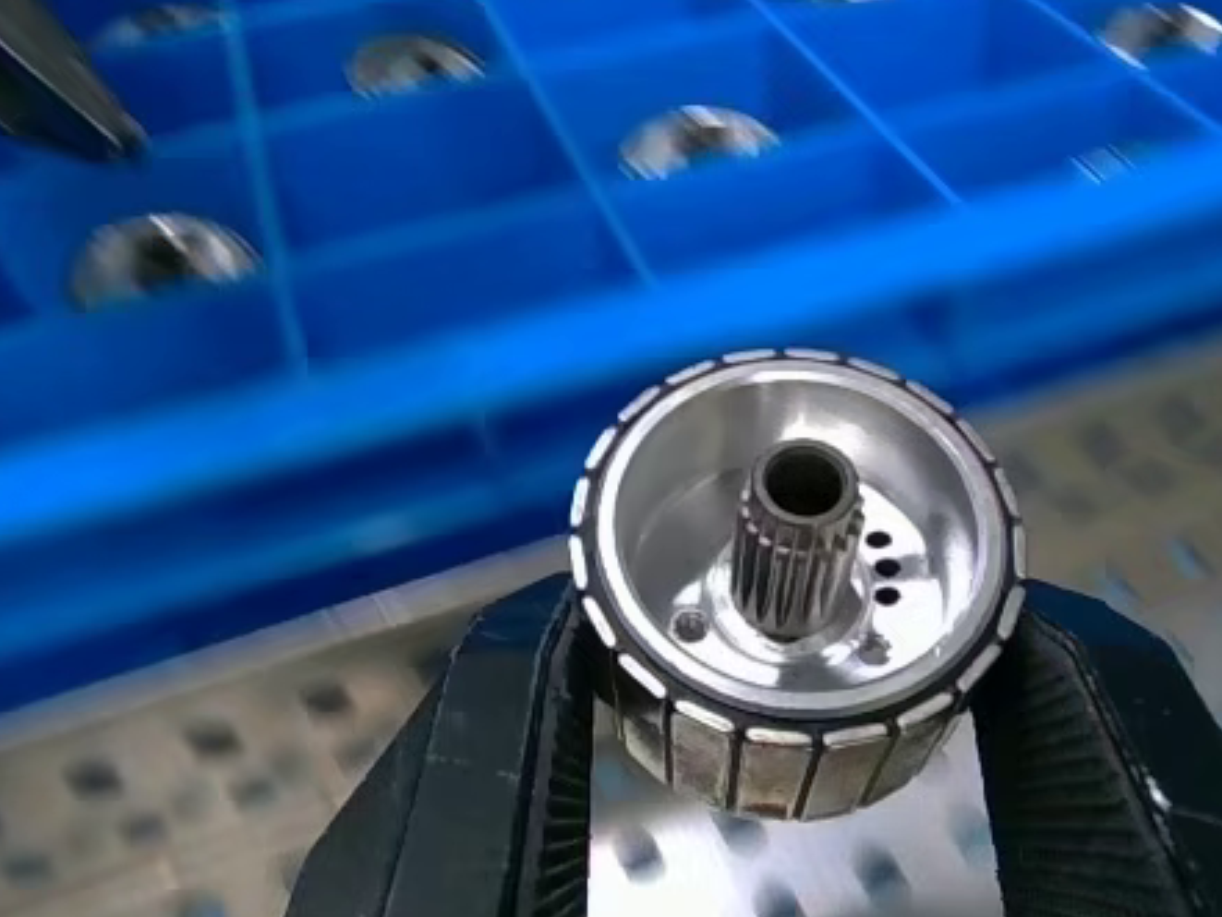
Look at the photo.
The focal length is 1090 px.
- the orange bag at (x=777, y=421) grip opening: No orange bag in view.
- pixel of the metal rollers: (x=799, y=577)
